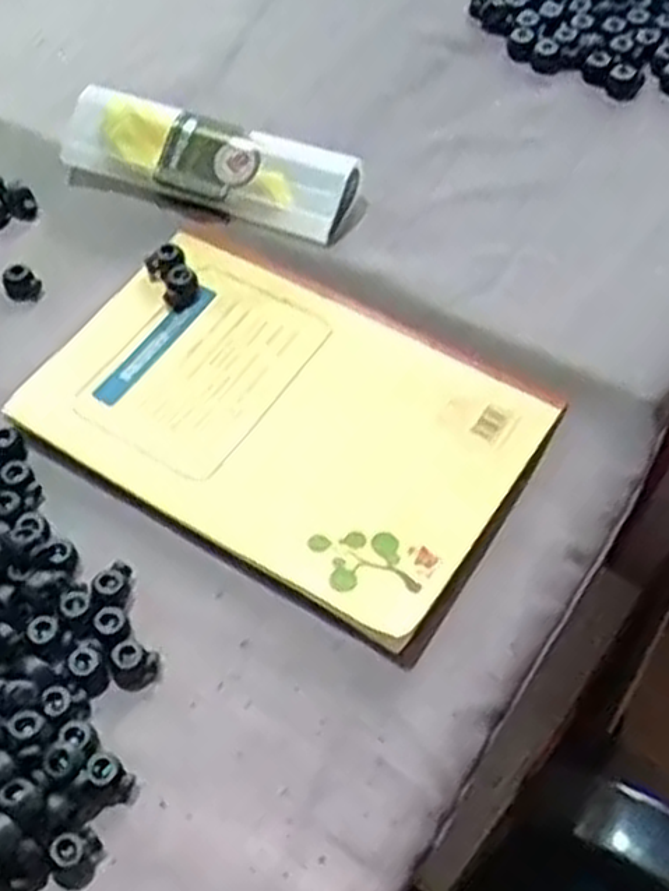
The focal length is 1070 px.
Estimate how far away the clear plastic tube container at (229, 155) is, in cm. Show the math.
Edge pixels: (70, 115), (354, 204)
Physical size ≈ 14.8 cm
Size in the image = √((354 - 70)² + (204 - 115)²) = 298 px
Distance from the camera = focal length × physical size / size in the image = 1070 × 14.8 / 298 = 53.1 cm
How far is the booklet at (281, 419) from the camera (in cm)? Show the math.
Edge pixels: (94, 313), (478, 544)
Physical size ≈ 19.7 cm
Size in the image = √((478 - 94)² + (544 - 313)²) = 448 px
Distance from the camera = focal length × physical size / size in the image = 1070 × 19.7 / 448 = 47.1 cm
